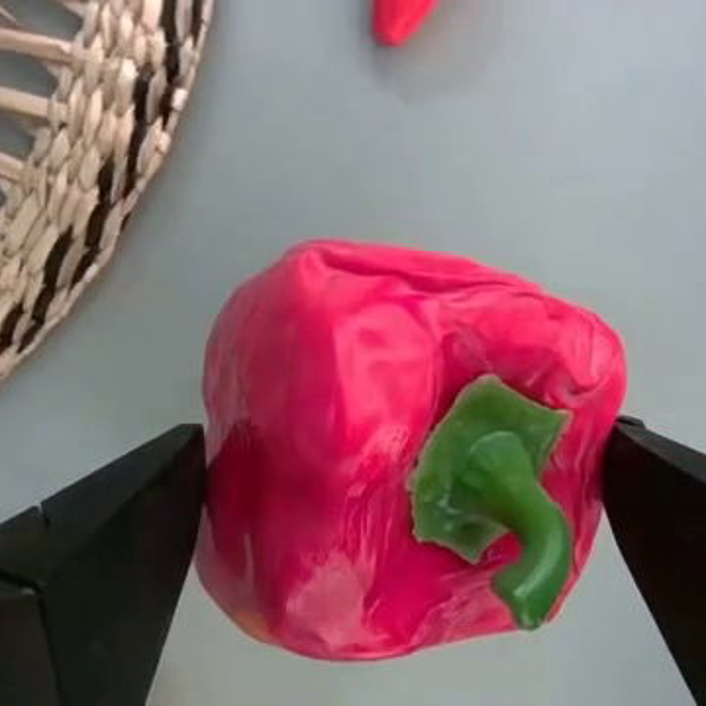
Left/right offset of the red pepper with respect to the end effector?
Left by 0.2 inches.
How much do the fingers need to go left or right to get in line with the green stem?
Right by 0.4 inches.
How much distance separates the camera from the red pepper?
3.4 inches.
